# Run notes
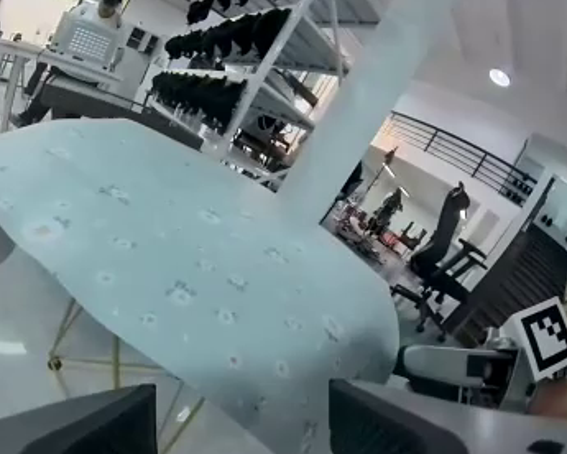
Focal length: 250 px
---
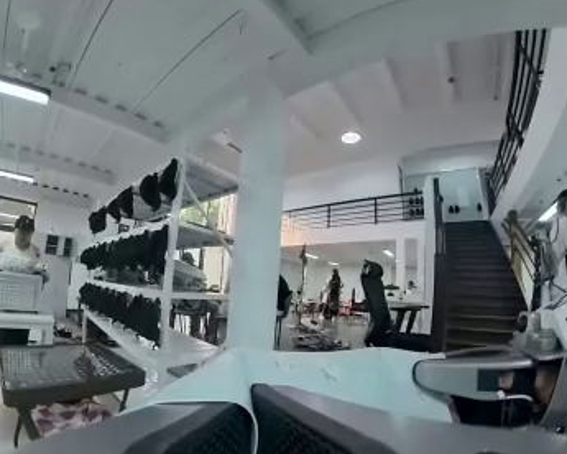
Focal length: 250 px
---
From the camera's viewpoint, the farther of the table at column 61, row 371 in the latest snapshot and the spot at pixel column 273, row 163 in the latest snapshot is the spot at pixel column 273, row 163 in the latest snapshot.
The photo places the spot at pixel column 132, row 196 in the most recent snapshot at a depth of 1.79 m.
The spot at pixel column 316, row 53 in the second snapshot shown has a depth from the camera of 1.70 m.
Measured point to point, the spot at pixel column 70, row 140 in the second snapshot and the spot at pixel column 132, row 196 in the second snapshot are 2.30 m apart.
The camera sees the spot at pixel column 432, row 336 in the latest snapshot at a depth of 2.42 m.
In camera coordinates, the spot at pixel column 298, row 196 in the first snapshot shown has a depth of 1.48 m.
